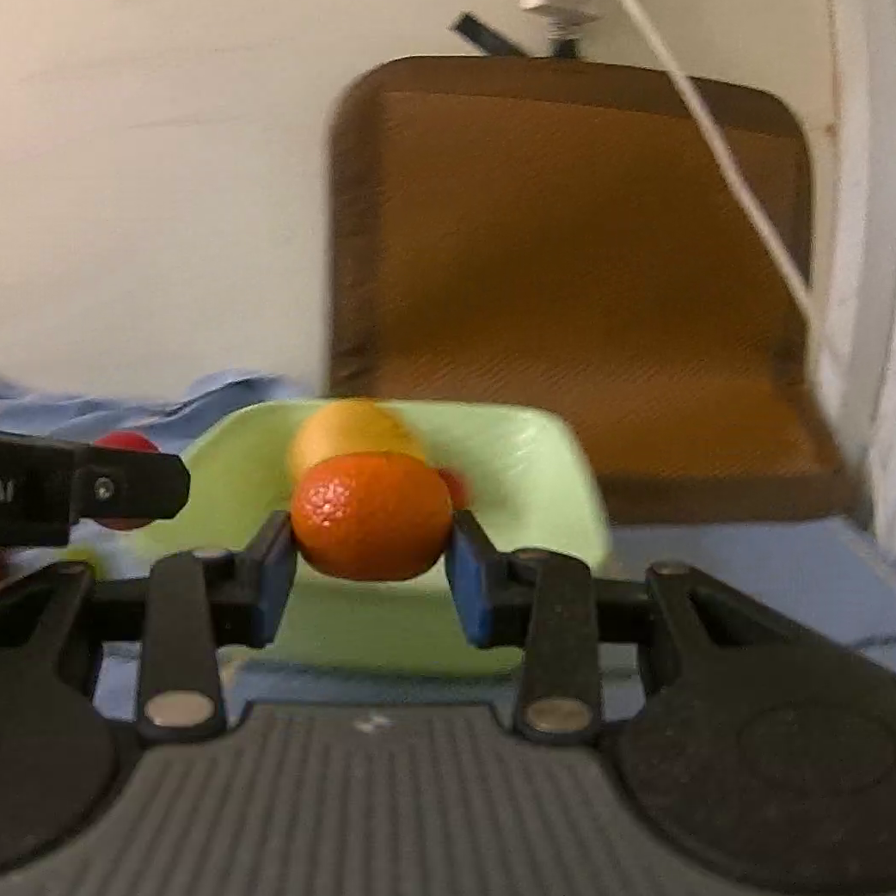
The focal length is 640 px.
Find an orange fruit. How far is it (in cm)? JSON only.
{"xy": [371, 518], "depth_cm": 12.2}
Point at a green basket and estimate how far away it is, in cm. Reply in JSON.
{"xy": [534, 491], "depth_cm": 29.9}
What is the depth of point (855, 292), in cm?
38.7
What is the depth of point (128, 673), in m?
0.20
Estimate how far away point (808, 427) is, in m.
0.39
